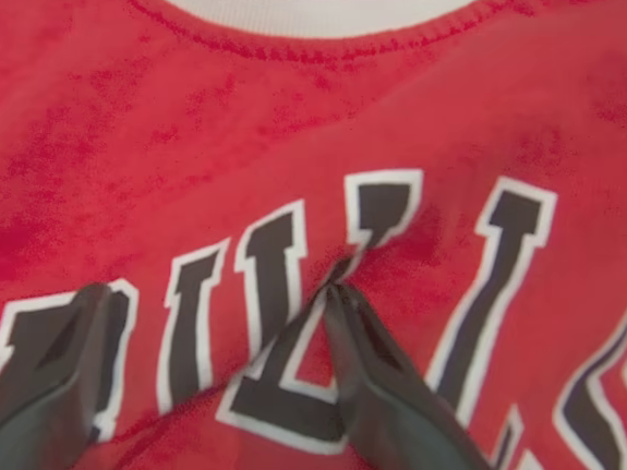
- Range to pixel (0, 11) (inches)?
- It's roughly 4.7in from the lens.
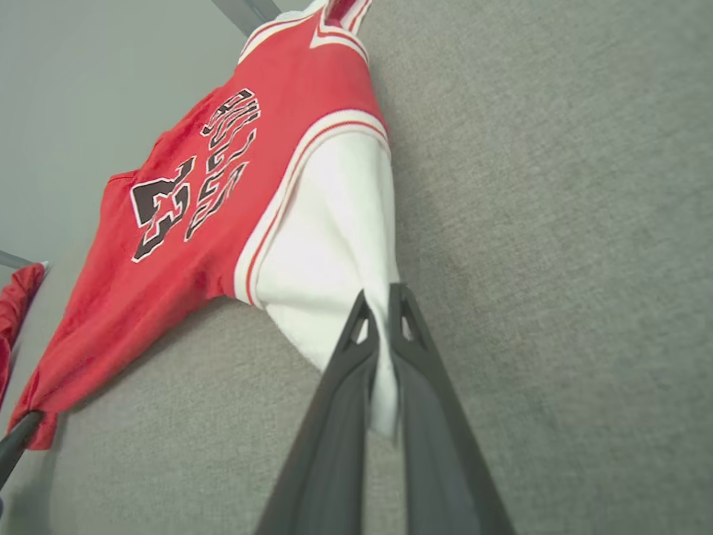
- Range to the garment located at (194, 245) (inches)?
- It's roughly 8.3in from the lens.
